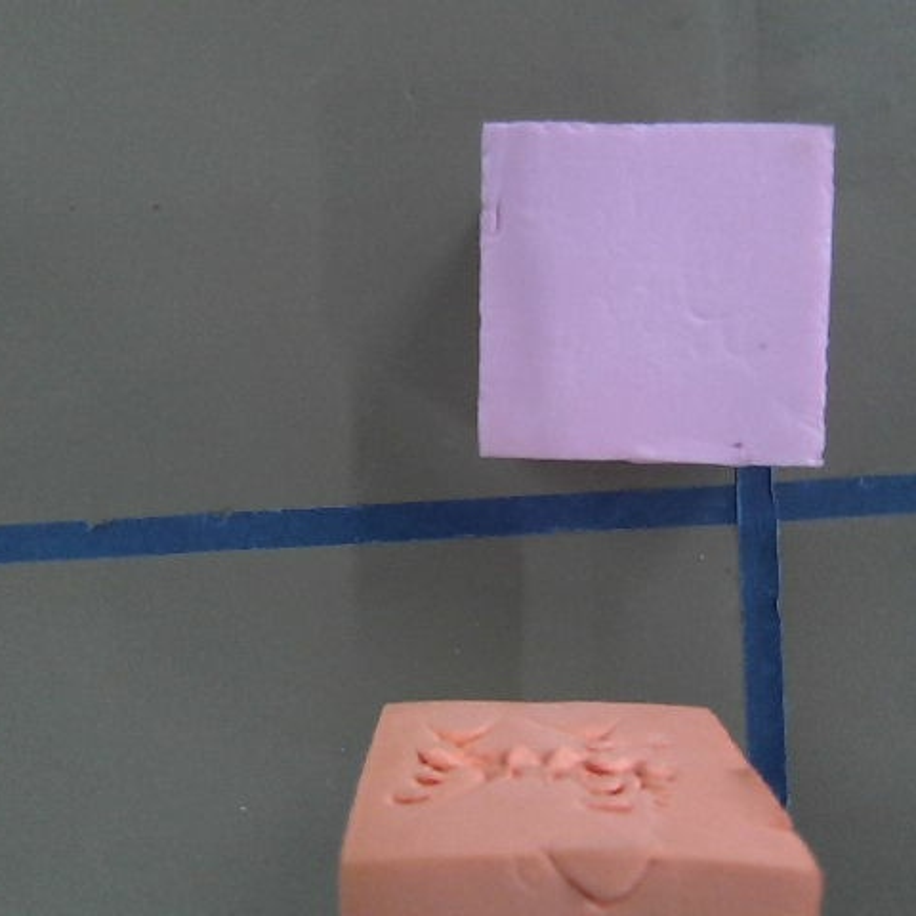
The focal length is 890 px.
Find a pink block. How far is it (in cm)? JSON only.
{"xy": [657, 252], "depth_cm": 15.8}
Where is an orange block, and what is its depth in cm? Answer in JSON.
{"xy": [497, 810], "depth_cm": 12.1}
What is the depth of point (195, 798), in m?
0.226
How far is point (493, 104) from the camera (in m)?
0.214
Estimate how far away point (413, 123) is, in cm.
21.5
